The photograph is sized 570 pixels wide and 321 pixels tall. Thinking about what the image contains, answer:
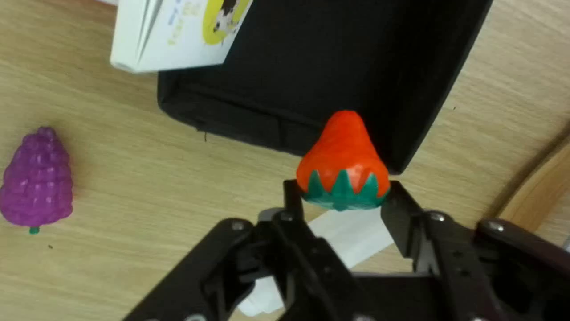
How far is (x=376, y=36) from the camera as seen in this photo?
0.792ft

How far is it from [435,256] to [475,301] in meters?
0.021

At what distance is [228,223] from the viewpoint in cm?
11.7

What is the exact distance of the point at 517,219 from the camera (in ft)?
1.062

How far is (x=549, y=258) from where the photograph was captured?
0.101 metres

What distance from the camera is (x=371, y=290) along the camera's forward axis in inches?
3.46

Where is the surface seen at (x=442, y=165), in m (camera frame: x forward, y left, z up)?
(0.297, -0.144, -0.003)

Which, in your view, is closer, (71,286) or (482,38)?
(482,38)

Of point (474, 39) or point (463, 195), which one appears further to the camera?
point (463, 195)

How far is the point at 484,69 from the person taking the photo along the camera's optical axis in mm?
262

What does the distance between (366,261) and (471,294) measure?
10.65 inches

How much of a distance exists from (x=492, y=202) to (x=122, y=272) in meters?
0.369

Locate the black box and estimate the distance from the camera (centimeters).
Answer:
[312, 57], 24.5 centimeters

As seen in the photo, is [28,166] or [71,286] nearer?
[28,166]

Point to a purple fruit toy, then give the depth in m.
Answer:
(38, 179), 0.235 m

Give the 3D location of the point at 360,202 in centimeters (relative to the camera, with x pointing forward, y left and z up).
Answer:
(14.6, -3.4, -1.8)

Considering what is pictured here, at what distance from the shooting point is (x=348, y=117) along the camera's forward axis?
16.2cm

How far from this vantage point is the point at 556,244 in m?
0.344

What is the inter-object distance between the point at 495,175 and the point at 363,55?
176 millimetres
